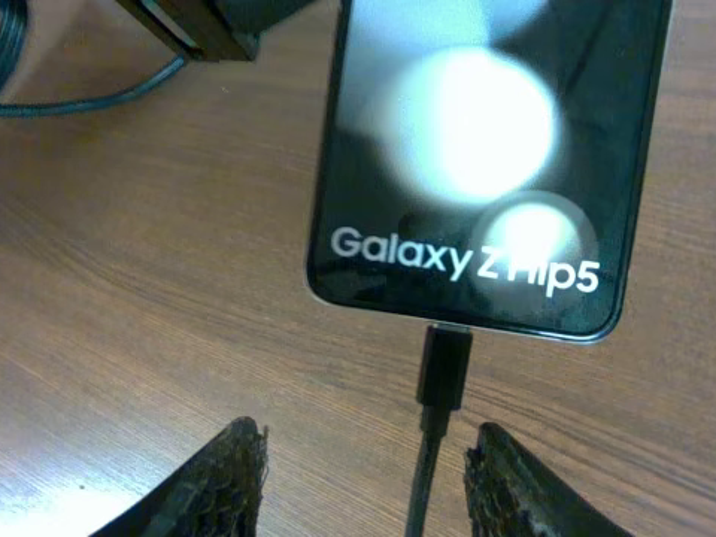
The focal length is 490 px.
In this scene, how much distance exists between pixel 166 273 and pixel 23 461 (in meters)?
0.203

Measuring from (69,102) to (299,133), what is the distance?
391 millimetres

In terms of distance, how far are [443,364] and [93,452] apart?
413mm

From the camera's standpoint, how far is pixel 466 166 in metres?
0.103

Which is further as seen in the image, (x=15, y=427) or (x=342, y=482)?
(x=15, y=427)

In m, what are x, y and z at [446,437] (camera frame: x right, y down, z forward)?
(0.060, 0.114, 0.325)

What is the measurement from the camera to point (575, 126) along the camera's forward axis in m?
0.097

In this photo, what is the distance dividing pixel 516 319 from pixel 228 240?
1.312 ft

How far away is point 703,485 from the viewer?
268 millimetres

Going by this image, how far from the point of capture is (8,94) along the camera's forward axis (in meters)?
0.724

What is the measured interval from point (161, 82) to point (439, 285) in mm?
628

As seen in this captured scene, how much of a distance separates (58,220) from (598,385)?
580mm

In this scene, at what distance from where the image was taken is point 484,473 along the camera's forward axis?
86 millimetres

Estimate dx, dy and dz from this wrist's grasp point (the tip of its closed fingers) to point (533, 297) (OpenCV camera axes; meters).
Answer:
(0.033, -0.029, 0.002)

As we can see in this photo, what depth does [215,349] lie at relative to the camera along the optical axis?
0.417 m

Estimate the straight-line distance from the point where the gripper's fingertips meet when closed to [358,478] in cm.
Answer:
26.1

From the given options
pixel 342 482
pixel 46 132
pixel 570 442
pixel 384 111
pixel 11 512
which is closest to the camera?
pixel 384 111

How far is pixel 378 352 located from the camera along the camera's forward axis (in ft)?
1.205

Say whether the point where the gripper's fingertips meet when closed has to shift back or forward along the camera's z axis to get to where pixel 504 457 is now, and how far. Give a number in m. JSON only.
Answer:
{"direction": "back", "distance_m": 0.020}

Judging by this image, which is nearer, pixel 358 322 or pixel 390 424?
pixel 390 424

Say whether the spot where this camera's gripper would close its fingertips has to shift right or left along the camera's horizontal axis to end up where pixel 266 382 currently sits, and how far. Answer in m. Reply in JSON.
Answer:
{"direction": "left", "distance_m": 0.075}

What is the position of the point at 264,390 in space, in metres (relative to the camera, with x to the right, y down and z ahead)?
(-0.073, 0.096, 0.384)

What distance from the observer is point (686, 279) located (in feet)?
1.040

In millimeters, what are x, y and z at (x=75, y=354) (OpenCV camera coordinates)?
(-270, 82, 467)

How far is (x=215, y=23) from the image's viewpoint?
130 mm

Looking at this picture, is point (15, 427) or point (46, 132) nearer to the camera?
point (15, 427)

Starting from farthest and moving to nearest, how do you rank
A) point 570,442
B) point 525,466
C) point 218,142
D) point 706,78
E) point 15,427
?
point 218,142, point 15,427, point 706,78, point 570,442, point 525,466
